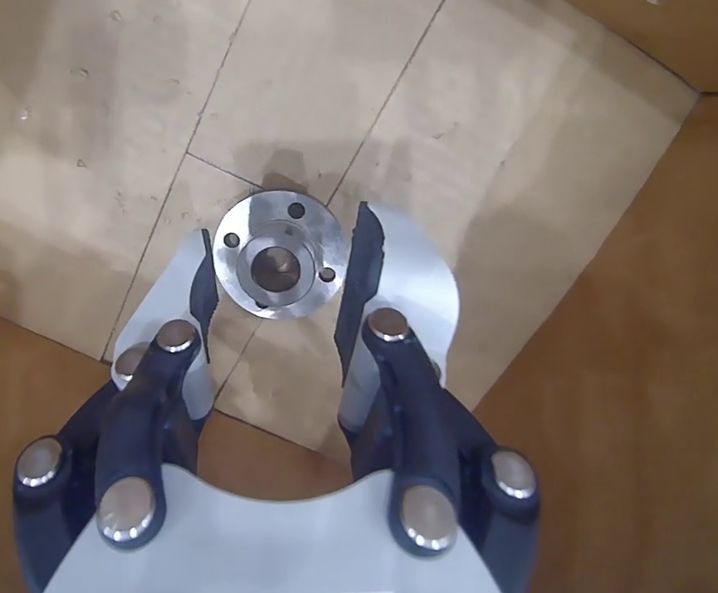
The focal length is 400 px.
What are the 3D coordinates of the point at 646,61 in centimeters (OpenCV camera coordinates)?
(11.1, -9.0, 15.3)

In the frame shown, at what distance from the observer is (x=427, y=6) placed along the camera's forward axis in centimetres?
13.3

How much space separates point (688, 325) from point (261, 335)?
0.154 metres

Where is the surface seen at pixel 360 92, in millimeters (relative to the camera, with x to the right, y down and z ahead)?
(1, -77, 144)

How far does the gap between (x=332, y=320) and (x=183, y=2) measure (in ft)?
0.462

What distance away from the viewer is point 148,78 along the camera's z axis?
0.130m

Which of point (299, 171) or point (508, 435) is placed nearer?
point (299, 171)

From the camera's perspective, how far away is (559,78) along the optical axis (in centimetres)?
15.4

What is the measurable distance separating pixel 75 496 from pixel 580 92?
19.9 cm

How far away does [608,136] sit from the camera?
16.6 cm

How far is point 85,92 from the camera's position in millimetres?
128

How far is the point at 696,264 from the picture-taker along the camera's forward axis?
5.53 inches

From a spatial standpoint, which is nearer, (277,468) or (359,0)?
(359,0)

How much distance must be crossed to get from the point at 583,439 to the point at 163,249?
0.575 ft

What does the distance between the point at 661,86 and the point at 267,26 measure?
155 mm

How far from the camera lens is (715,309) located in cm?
13.1

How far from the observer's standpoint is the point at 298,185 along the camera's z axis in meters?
0.156

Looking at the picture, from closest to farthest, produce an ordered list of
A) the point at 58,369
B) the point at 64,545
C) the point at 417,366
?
the point at 64,545
the point at 417,366
the point at 58,369

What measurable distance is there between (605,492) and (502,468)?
0.088m

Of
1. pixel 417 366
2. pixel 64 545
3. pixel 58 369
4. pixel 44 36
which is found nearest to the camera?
pixel 64 545

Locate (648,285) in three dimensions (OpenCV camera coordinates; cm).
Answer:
(10.2, -0.4, 15.4)

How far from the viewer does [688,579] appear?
0.111m

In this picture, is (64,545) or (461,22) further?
(461,22)
